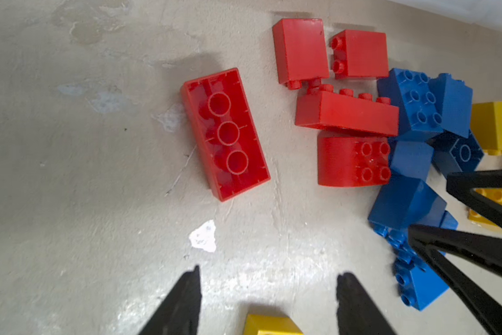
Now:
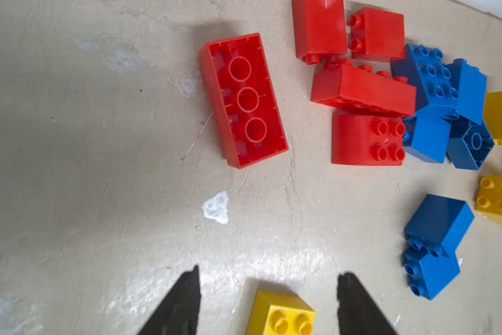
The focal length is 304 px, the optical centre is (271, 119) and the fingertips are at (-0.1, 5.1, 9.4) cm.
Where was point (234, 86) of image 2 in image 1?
[215, 120]
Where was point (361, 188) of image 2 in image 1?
[348, 208]
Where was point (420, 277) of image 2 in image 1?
[410, 287]
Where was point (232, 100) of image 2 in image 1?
[213, 135]
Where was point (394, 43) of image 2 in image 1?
[377, 62]
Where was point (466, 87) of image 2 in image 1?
[450, 101]
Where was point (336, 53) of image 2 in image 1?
[318, 77]
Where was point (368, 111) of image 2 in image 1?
[352, 132]
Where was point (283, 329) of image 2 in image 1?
out of view
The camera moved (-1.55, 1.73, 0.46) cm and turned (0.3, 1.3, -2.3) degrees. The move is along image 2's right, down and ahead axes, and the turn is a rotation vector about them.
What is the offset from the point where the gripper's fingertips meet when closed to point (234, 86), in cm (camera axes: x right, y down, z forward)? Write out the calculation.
Same point in image 1: (215, 120)
Lens distortion: small
With the camera's turn undone = (215, 120) rotated by (-0.3, -1.3, 2.3) degrees = (208, 119)
Shift in y = 119 − 86 = 33 px
Pixels from centre = 119 − 119 = 0 px
Depth = (focal length × move down − pixels from centre × move ahead) ÷ shift = (304 × 1.73 − 0 × 0.46) ÷ 33 = (525.92 − 0) ÷ 33 = 525.92 ÷ 33 = 15.9 cm
Right of the camera = (x − centre x) × depth ÷ focal length = (234 − 271) × 15.9 ÷ 304 = -1.9 cm
Down from the camera = (y − centre y) × depth ÷ focal length = (86 − 119) × 15.9 ÷ 304 = -1.7 cm
From the fingertips = (right, down, depth) − fingertips = (-1.9, -1.7, 15.9) − (-0.1, 5.1, 9.4) = (-1.8, -6.8, 6.5) cm
Would closing now pinch that exact spot? no
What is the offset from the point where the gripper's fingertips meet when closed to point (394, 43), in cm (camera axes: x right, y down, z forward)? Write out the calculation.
Same point in image 1: (377, 62)
Lens distortion: small
With the camera's turn undone = (377, 62) rotated by (-0.3, -1.3, 2.3) degrees = (371, 68)
Shift in y = 68 − 43 = 25 px
Pixels from centre = 68 − 119 = -51 px
Depth = (focal length × move down − pixels from centre × move ahead) ÷ shift = (304 × 1.73 − (-51) × 0.46) ÷ 25 = (525.92 − (-23.46)) ÷ 25 = 549.38 ÷ 25 = 22.0 cm
Right of the camera ≈ 8.9 cm
Down from the camera ≈ -5.1 cm
From the fingertips = (right, down, depth) − fingertips = (8.9, -5.1, 22.0) − (-0.1, 5.1, 9.4) = (9.0, -10.2, 12.6) cm
Would closing now pinch that exact spot? no
